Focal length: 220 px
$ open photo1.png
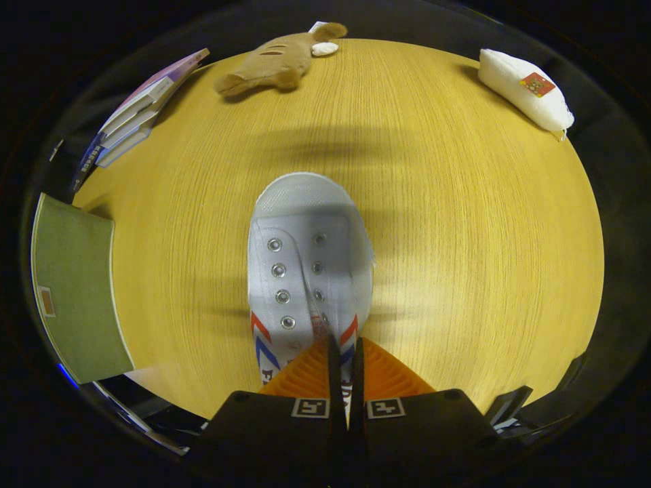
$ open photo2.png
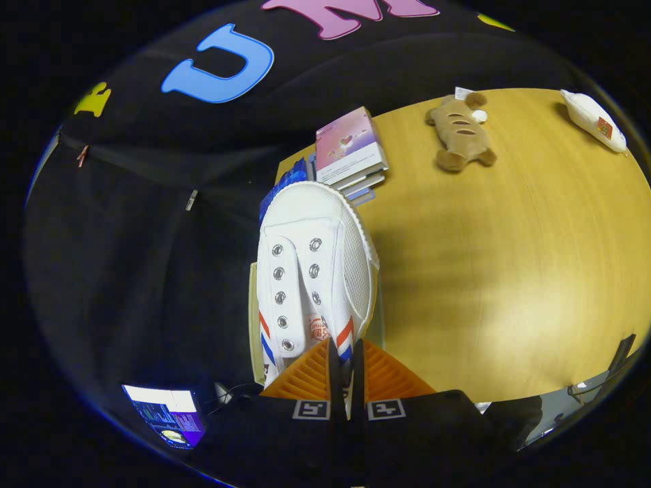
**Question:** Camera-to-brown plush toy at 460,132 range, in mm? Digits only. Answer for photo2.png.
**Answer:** 311

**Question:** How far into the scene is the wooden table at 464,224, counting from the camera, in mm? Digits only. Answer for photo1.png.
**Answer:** 151

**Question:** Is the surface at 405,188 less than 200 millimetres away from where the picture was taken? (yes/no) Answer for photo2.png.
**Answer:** no

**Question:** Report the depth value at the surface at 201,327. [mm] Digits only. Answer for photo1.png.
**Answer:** 184

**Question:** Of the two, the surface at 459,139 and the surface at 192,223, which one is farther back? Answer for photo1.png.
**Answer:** surface at 192,223

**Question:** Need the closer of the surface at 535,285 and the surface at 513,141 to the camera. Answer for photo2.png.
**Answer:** surface at 535,285

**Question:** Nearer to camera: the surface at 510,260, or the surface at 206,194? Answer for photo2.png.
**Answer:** surface at 510,260

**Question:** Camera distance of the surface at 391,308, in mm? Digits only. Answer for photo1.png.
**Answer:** 153

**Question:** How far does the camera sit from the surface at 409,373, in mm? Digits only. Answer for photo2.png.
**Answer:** 86

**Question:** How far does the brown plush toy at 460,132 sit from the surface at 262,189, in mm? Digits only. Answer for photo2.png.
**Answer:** 987

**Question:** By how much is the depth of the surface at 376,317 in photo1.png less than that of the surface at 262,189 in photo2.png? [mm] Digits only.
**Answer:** 954

